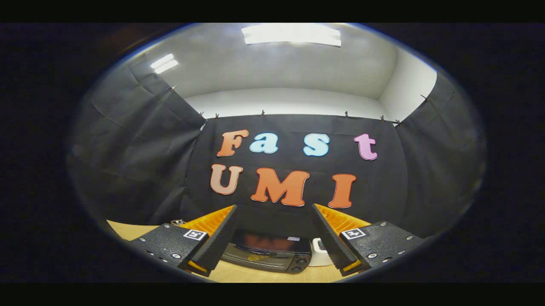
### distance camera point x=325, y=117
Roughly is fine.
Estimated at 75 cm.

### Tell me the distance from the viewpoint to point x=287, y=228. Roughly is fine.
Somewhere near 77 cm.

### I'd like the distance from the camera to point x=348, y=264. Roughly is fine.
6 cm.

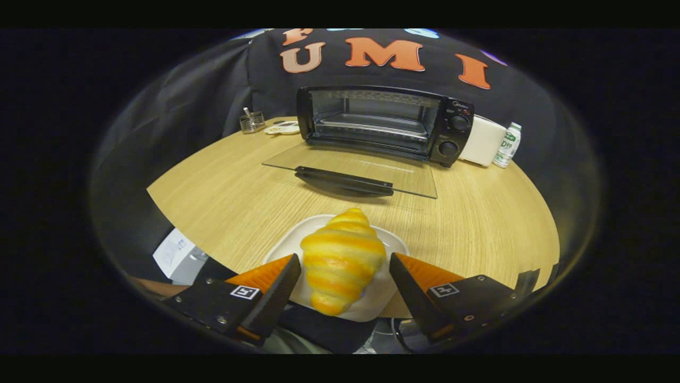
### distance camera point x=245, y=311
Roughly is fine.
Estimated at 7 cm.

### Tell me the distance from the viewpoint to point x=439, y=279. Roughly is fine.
Somewhere near 9 cm.

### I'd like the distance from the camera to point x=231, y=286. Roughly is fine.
9 cm.

